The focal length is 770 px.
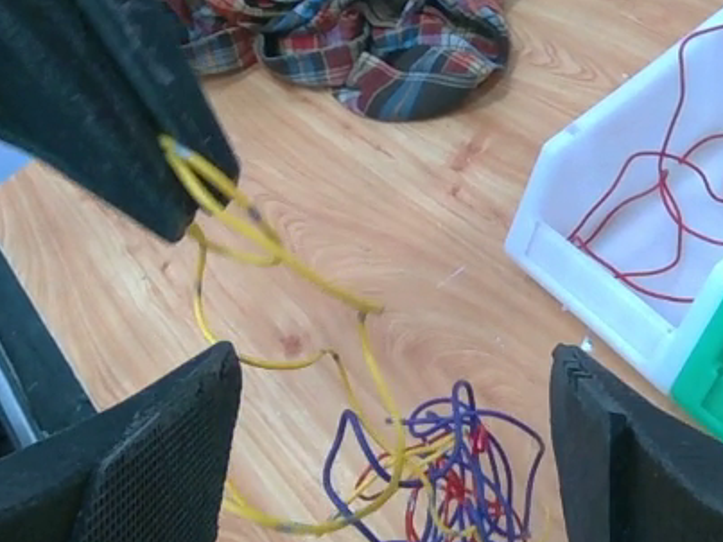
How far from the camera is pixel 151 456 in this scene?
0.339 ft

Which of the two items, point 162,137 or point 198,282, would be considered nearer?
point 162,137

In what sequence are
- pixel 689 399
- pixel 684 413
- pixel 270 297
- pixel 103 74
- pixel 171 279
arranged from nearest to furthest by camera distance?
pixel 103 74, pixel 689 399, pixel 684 413, pixel 270 297, pixel 171 279

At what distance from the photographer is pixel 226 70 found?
658 mm

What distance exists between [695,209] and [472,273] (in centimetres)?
13.2

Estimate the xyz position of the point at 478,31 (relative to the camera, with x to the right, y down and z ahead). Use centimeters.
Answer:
(8.5, -17.4, 55.2)

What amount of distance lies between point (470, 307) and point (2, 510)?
37.9 cm

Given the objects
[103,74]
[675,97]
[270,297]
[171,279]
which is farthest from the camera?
[171,279]

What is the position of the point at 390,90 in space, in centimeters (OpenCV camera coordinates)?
(2.2, -12.8, 54.9)

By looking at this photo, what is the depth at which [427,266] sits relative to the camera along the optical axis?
46.7cm

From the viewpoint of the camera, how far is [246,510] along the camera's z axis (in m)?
0.414

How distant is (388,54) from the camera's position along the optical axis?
0.565m

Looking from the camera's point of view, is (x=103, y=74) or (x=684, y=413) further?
(x=684, y=413)

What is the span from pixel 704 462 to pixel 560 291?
0.309m

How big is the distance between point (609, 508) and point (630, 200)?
35.1 cm

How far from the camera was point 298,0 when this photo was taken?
584 mm

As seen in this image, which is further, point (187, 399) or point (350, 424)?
point (350, 424)

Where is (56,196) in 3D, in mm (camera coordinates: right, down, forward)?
(-243, -60, 639)

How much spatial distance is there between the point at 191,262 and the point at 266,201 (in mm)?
67

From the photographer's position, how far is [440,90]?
1.728 feet

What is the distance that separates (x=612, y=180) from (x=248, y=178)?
0.274m

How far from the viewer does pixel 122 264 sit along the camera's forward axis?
1.850ft

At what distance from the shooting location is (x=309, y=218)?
527 mm
